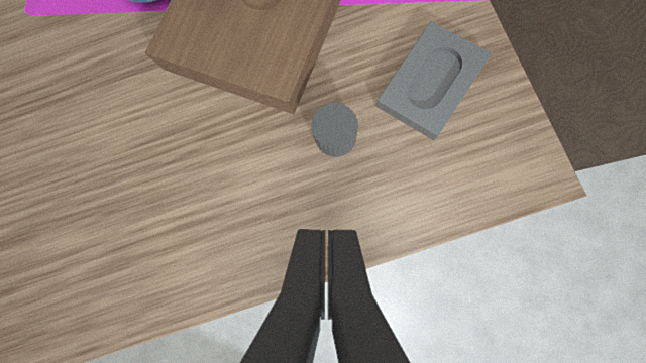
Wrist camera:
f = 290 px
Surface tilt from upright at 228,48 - 90 deg
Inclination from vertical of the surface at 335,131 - 90 deg
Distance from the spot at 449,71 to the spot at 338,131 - 107 mm
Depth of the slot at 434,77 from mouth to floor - 5 mm
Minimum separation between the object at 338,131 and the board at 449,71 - 25 mm
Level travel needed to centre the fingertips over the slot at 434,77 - 146 mm
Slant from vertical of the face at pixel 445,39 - 90 deg
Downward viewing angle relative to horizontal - 80 deg
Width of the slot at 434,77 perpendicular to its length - 27 mm
